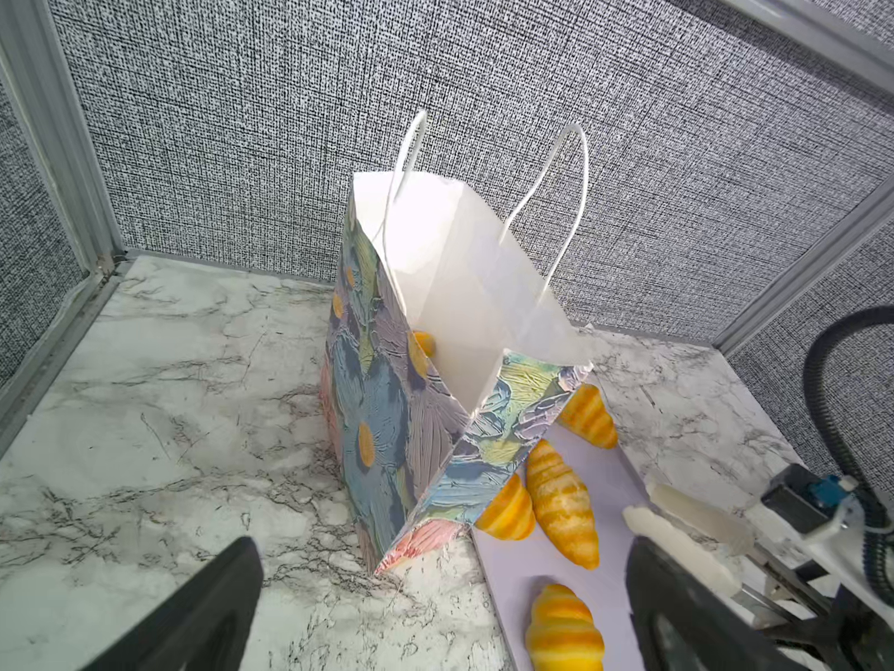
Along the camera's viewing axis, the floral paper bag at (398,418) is 259mm out.
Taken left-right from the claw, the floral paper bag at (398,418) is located 26mm to the left.
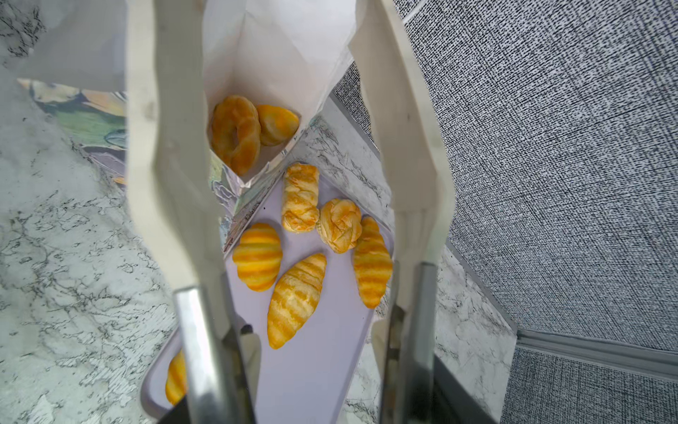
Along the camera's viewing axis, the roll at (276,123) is 326mm out.
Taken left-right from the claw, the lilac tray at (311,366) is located 24mm to the left.
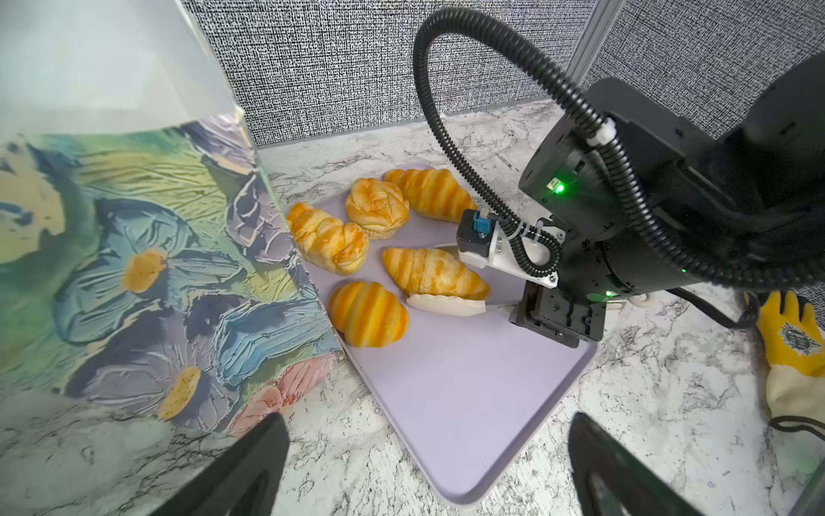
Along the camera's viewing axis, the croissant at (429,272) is 338mm out.
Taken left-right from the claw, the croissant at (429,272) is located 9mm to the right.
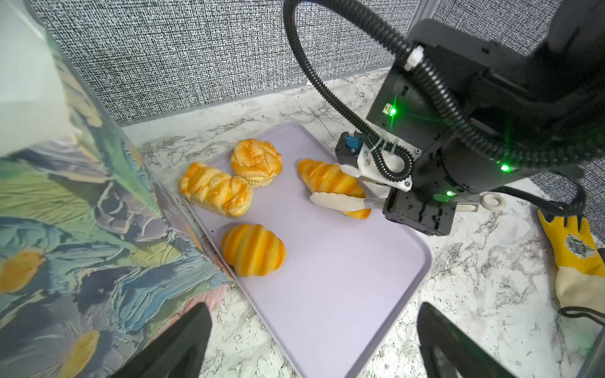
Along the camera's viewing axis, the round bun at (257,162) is 356mm out.
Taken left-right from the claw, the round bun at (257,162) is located 86mm to the left.
